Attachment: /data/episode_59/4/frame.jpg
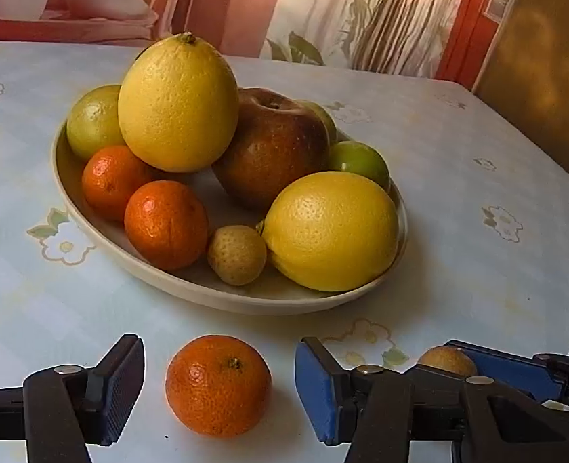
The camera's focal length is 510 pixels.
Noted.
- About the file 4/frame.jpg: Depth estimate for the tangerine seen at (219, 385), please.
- Approximately 16.5 centimetres.
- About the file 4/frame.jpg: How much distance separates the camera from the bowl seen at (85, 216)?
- Somewhere near 21.7 centimetres.
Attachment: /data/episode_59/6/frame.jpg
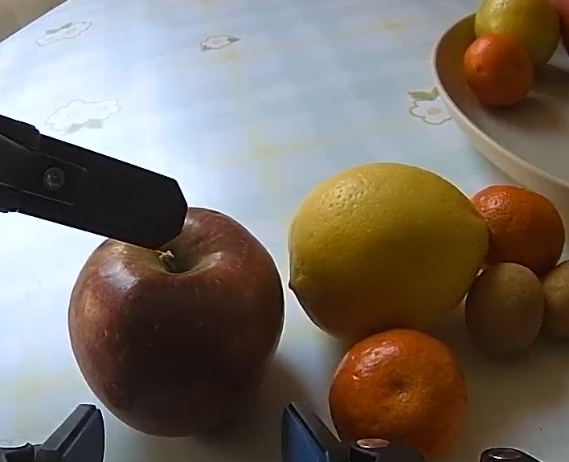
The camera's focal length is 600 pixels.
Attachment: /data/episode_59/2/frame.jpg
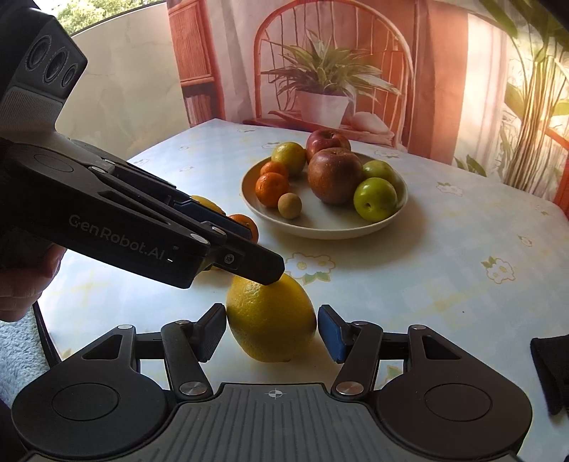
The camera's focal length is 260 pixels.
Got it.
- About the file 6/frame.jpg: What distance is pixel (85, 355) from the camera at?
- 13.6 centimetres, roughly.
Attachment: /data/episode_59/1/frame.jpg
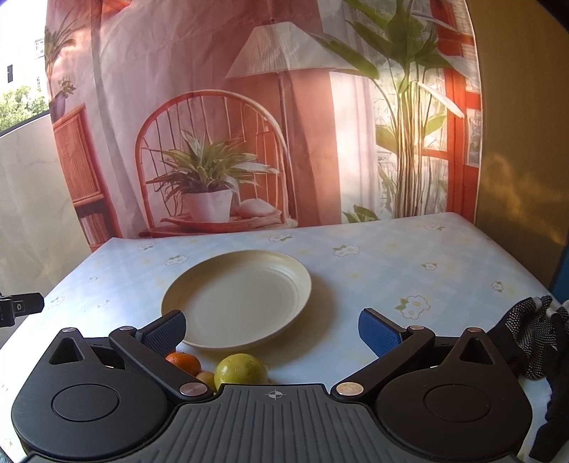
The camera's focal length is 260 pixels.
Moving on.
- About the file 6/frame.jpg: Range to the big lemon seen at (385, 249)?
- Roughly 16.4 centimetres.
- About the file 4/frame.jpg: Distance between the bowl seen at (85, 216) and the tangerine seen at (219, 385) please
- About 10.4 centimetres apart.
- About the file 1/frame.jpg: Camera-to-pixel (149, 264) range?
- About 47.7 centimetres from the camera.
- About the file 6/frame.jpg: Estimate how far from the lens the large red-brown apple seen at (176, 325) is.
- Roughly 13.1 centimetres from the viewpoint.
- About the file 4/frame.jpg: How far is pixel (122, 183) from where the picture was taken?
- About 22.5 centimetres from the camera.
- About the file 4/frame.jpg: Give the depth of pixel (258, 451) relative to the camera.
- Depth: 18.1 centimetres.
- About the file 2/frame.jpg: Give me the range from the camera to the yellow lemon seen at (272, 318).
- Around 12.5 centimetres.
